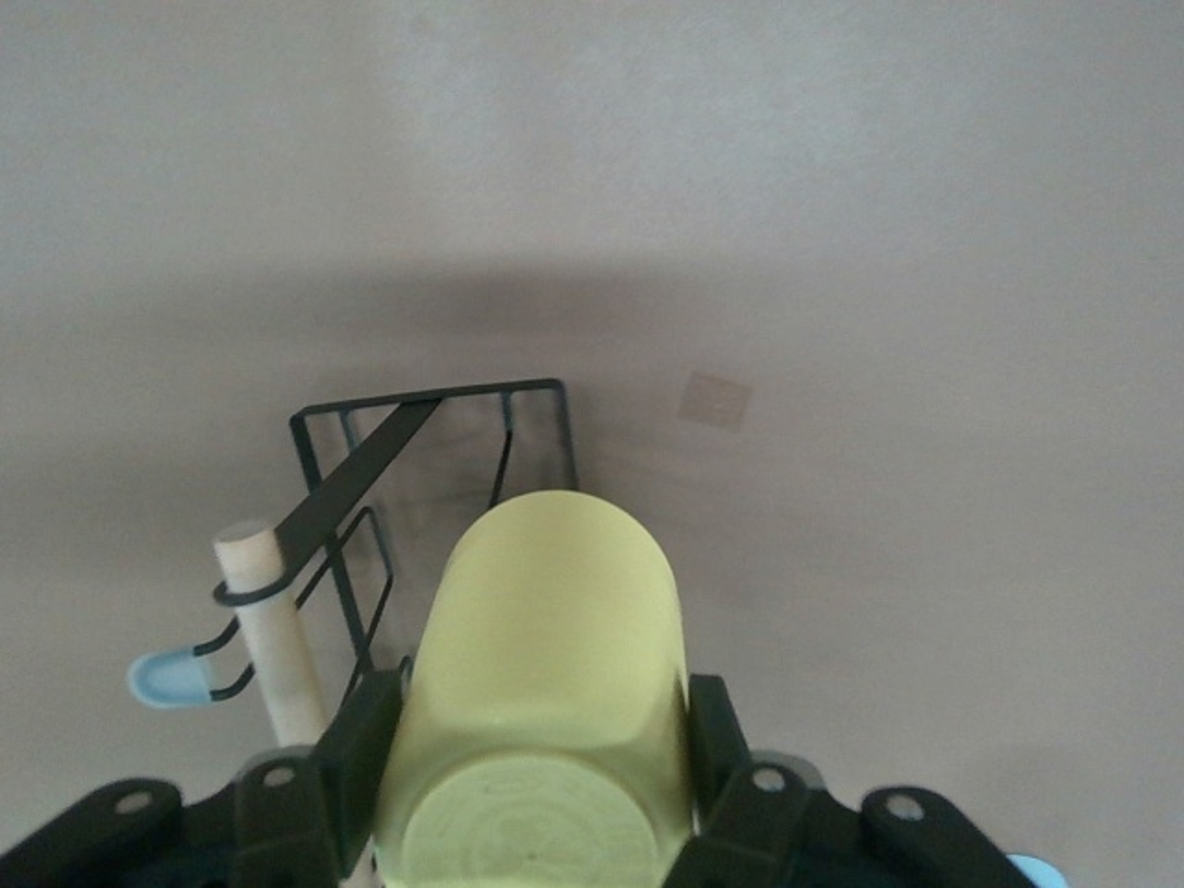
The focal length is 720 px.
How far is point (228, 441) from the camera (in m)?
0.354
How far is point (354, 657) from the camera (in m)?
0.394
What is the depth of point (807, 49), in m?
0.285
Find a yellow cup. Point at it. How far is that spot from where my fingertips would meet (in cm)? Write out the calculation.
Where the fingertips would meet: pixel (549, 707), depth ~ 16.4 cm
Yellow cup: pixel (537, 766), depth ~ 12.3 cm
Forward = object depth - fingertip depth = 12.3 - 16.4 = -4.1 cm
Right of the fingertips ~ 0.1 cm
Down from the fingertips ~ -0.5 cm
Distance = sqrt(forward**2 + right**2 + down**2) = sqrt((-4.1)**2 + 0.1**2 + (-0.5)**2) = 4.1 cm
